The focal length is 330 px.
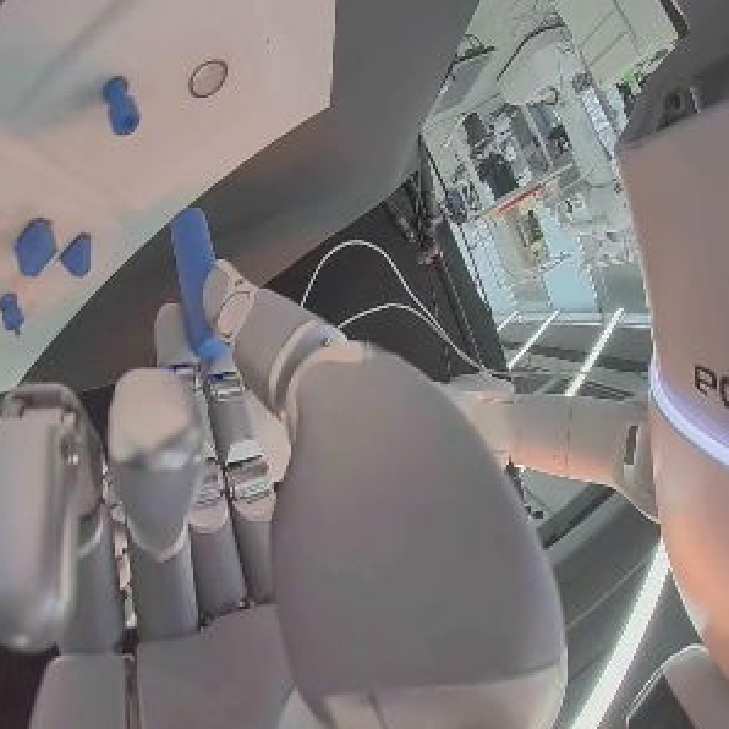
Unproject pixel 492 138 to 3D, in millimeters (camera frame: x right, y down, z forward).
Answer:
(1259, -1712, 2811)

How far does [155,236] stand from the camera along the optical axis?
9.29 inches

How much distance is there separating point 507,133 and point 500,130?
70 millimetres

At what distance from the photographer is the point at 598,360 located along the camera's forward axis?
3471 mm

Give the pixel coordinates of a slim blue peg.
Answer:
[192,272]

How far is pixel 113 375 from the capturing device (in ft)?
1.466

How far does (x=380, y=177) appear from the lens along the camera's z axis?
1.674 ft

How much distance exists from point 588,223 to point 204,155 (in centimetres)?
336.8

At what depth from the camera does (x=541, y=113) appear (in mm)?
2544

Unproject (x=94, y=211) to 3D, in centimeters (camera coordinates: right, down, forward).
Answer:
(-16.1, -8.2, 15.1)

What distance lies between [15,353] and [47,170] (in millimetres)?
187

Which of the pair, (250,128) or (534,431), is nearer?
(250,128)

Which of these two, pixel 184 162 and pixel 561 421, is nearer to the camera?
pixel 184 162

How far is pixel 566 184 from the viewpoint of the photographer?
2.649 meters

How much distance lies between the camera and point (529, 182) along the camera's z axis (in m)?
2.806

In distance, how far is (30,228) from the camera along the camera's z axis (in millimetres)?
113

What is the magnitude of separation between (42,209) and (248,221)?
0.242 m

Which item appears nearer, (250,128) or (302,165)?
(250,128)
